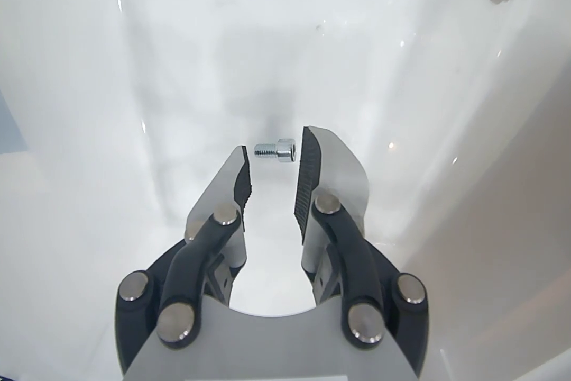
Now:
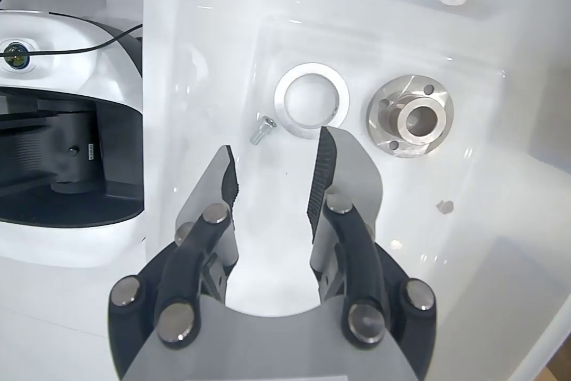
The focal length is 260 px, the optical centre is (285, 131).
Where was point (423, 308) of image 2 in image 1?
on the gripper
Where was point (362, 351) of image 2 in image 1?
on the gripper
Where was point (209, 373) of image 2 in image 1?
on the gripper
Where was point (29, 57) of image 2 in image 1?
out of view
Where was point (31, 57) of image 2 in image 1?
out of view
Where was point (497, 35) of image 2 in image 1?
out of view
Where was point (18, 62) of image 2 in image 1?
out of view
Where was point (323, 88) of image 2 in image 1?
out of view
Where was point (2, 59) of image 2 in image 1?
out of view
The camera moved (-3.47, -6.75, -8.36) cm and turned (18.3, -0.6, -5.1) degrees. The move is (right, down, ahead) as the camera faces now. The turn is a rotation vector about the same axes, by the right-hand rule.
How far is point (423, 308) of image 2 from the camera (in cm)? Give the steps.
Match in image 1: it moves with the camera, so can't triangulate
Depth ≈ 6.5 cm
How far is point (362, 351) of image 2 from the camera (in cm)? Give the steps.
Match in image 1: it moves with the camera, so can't triangulate
Depth ≈ 5.4 cm
